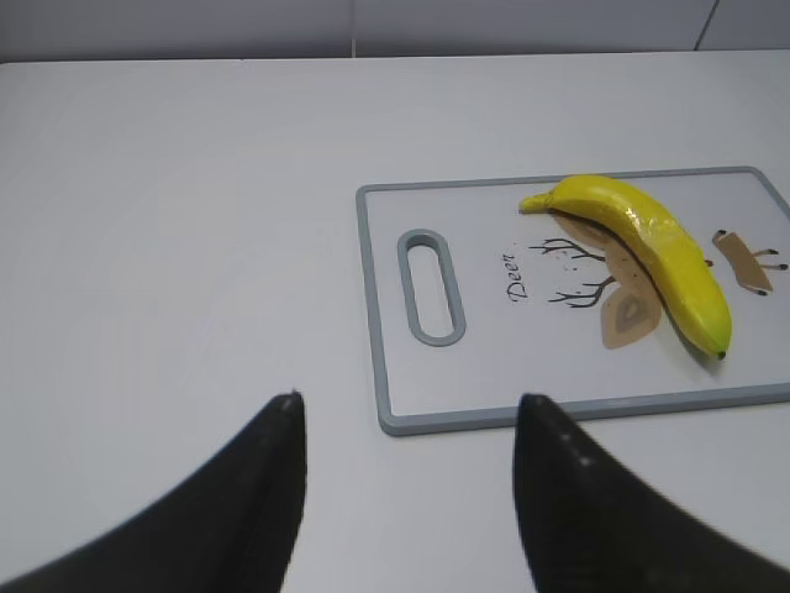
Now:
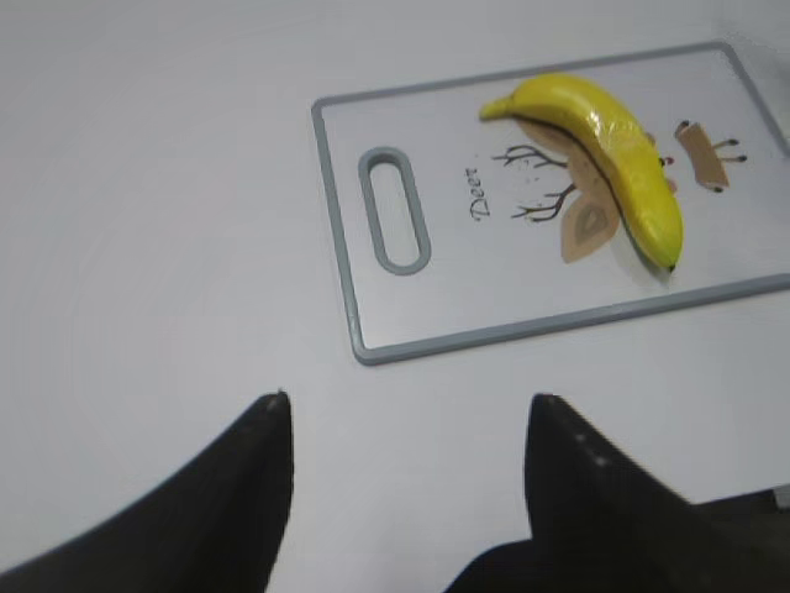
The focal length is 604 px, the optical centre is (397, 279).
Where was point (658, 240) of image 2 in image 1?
[705, 326]
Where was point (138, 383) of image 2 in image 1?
[147, 434]
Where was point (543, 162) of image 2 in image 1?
[581, 254]
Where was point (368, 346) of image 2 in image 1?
[395, 414]
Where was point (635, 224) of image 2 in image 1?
[680, 311]
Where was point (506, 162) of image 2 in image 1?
[544, 251]
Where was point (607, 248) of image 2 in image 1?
[651, 338]
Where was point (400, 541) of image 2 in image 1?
out of view
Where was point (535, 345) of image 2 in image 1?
hidden
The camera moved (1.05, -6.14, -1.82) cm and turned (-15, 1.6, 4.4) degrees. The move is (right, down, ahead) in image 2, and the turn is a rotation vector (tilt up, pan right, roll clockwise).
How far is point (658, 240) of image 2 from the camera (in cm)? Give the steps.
Match in image 1: (705, 326)
Lens distortion: small
With the camera's turn undone = (705, 326) rotated by (15, -1.6, -4.4) degrees = (686, 144)
Disparity in y = 144 - 240 = -96 px
Pixels from centre = 144 - 279 = -135 px
Depth = (focal length × move down - pixels from centre × move ahead) / disparity = (604 × (-6.14) - (-135) × (-1.82)) / (-96) = (-3708.56 - 245.7) / (-96) = -3954.26 / (-96) = 41.2 cm
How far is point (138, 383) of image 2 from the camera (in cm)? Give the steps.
Match in image 1: (147, 434)
Lens distortion: small
With the camera's turn undone = (147, 434) rotated by (15, -1.6, -4.4) degrees = (143, 292)
Disparity in y = 292 - 383 = -91 px
Pixels from centre = 292 - 279 = 13 px
Depth = (focal length × move down - pixels from centre × move ahead) / disparity = (604 × (-6.14) - 13 × (-1.82)) / (-91) = (-3708.56 - (-23.66)) / (-91) = -3684.9 / (-91) = 40.5 cm
